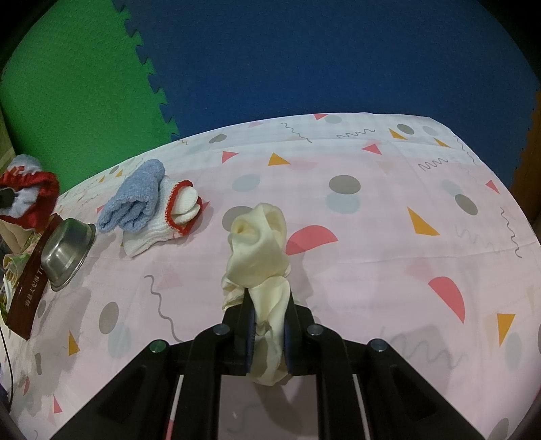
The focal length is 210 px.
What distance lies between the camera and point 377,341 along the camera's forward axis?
64 mm

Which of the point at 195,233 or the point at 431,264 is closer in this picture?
the point at 431,264

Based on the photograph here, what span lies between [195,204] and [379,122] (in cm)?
30.9

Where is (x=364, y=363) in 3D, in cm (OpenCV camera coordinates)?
(3.7, 4.9, 6.0)

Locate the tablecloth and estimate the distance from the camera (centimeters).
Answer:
(372, 237), 13.9 centimeters

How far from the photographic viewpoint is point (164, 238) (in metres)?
0.170

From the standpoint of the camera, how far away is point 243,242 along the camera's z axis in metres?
0.086

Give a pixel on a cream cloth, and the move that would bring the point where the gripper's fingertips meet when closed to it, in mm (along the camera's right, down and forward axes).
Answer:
(259, 250), offset (-4, -29, -44)

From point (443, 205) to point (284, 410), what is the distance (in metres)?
0.209

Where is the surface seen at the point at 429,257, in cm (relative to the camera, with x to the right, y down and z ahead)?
(11.9, 1.8, 11.6)

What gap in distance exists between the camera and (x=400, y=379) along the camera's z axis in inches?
1.79

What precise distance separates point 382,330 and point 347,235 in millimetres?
74

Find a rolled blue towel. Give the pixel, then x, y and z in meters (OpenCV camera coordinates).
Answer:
(134, 200), at (-0.107, -0.026, 0.142)

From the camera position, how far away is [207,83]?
29.0cm

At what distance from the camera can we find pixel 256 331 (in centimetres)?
8.6

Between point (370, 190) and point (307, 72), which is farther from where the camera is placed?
point (307, 72)

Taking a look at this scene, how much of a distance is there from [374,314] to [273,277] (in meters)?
0.066

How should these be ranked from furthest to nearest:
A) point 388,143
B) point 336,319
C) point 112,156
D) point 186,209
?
point 112,156 → point 388,143 → point 186,209 → point 336,319

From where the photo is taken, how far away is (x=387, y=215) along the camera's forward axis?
0.148 m

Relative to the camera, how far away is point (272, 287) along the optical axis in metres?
0.097
